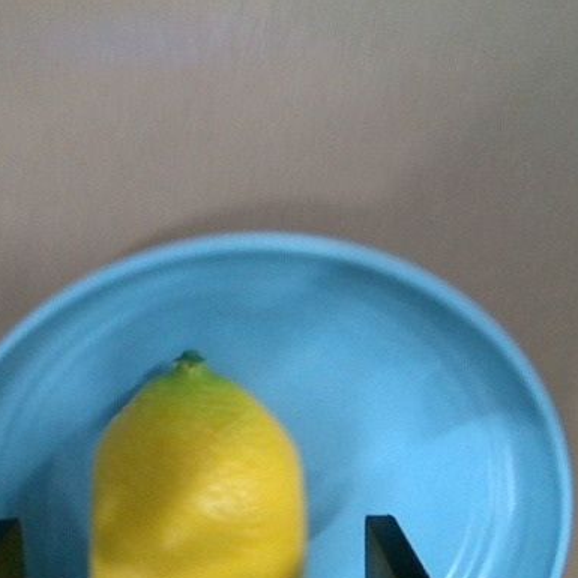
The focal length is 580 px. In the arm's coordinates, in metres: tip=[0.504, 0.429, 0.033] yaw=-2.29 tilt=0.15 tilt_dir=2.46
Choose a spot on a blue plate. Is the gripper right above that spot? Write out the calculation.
Blue plate: at (416, 412)
Spot straight below the gripper: (196, 524)
Error right in the image ≈ 0.068 m
Error up in the image ≈ 0.022 m
Image right, in the arm's axes = (cos(yaw), sin(yaw)) = (cos(-2.29), sin(-2.29)) = (-0.659, -0.752)
Image up, in the arm's axes = (-sin(yaw), cos(yaw)) = (0.752, -0.659)
Move = error right × image right + error up × image up = 0.068 × (-0.659, -0.752) + 0.022 × (0.752, -0.659) = (-0.028, -0.066) m
New position = tip + move = (0.504, 0.429) + (-0.028, -0.066) = (0.476, 0.363) m
Distance to move = √((-0.028)² + (-0.066)²) = 0.072 m
Lined up (within 0.02 m)? 0.072 ≥ 0.02, so no
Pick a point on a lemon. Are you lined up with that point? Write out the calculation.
Lemon: at (198, 536)
Spot straight below the gripper: (196, 524)
Error right in the image ≈ 0.002 m
Error up in the image ≈ 0.011 m, after correcting for the viewing angle (in raw pixels, the point is below the landing spot)
Image right, in the arm's axes = (cos(yaw), sin(yaw)) = (cos(-2.29), sin(-2.29)) = (-0.659, -0.752)
Image up, in the arm's axes = (-sin(yaw), cos(yaw)) = (0.752, -0.659)
Move = error right × image right + error up × image up = 0.002 × (-0.659, -0.752) + 0.011 × (0.752, -0.659) = (0.007, -0.009) m
New position = tip + move = (0.504, 0.429) + (0.007, -0.009) = (0.511, 0.420) m
Distance to move = √(0.007² + (-0.009)²) = 0.011 m
Lined up (within 0.02 m)? 0.011 < 0.02, so yes
